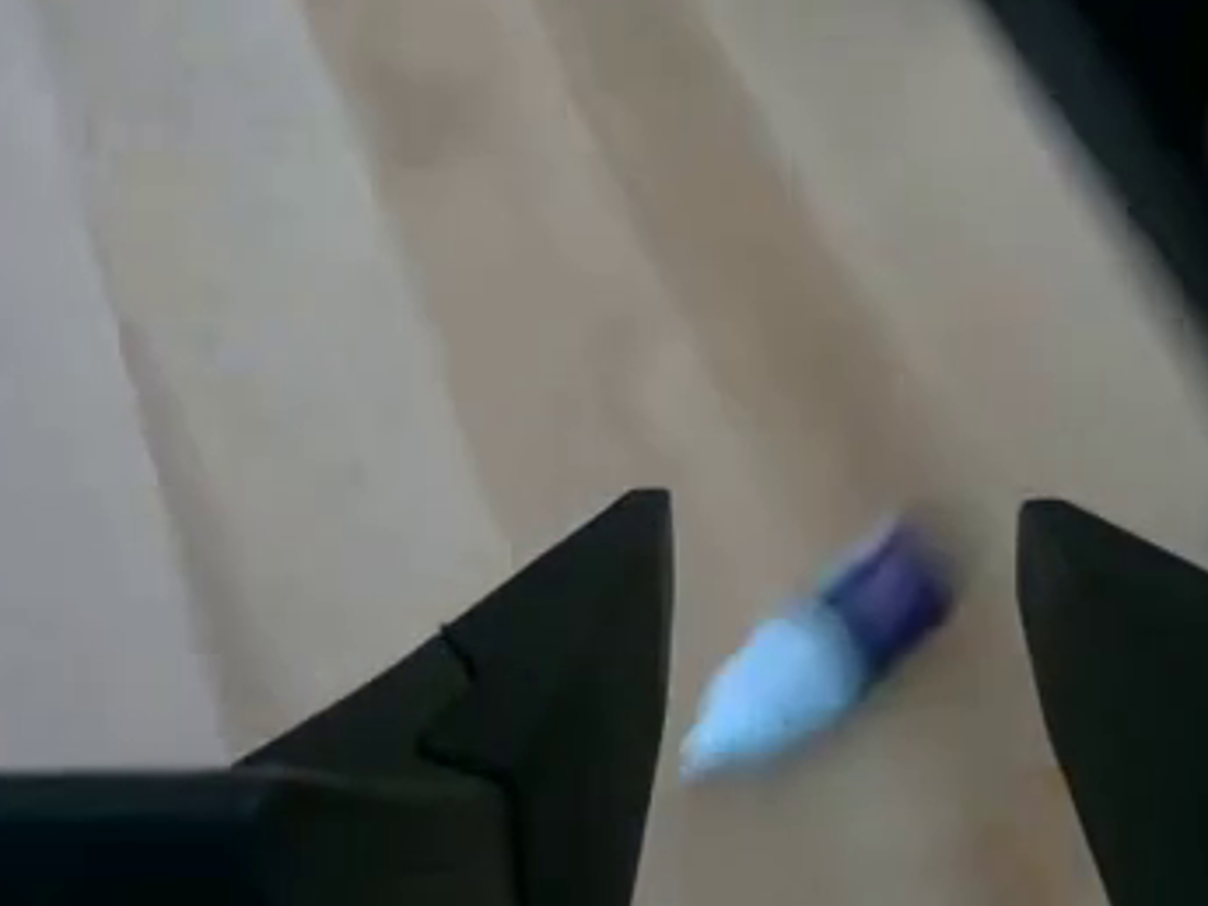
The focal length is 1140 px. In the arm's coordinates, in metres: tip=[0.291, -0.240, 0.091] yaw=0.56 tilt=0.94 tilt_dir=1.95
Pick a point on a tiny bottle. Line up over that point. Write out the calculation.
Tiny bottle: pixel (810, 648)
Going straight down, the gripper lands at: (706, 716)
Error right in the picture ≈ 0.015 m
Error up in the picture ≈ 0.008 m
Picture right, in the arm's axes = (cos(yaw), sin(yaw)) = (cos(0.56), sin(0.56)) = (0.847, 0.531)
Picture up, in the arm's axes = (-sin(yaw), cos(yaw)) = (-0.531, 0.847)
Move = error right × picture right + error up × picture up = 0.015 × (0.847, 0.531) + 0.008 × (-0.531, 0.847) = (0.008, 0.015) m
Goal = tip + move = (0.291, -0.240) + (0.008, 0.015) = (0.299, -0.225) m
Distance to move = √(0.008² + 0.015²) = 0.017 m
Lined up already (within 0.02 m)? 0.017 < 0.02, so yes
